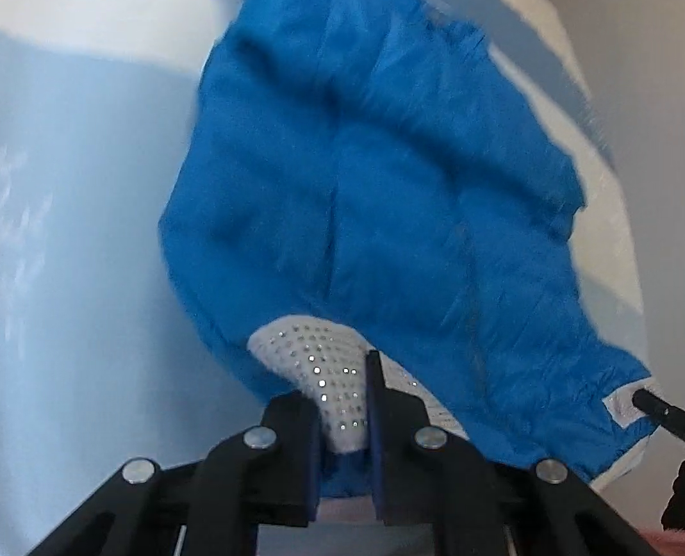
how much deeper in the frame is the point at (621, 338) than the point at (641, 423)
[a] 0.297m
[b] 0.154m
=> a
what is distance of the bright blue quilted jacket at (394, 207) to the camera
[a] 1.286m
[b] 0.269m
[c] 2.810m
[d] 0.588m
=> b
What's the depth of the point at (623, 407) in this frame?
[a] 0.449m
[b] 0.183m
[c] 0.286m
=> c
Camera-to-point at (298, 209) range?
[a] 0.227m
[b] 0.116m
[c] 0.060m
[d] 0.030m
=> a
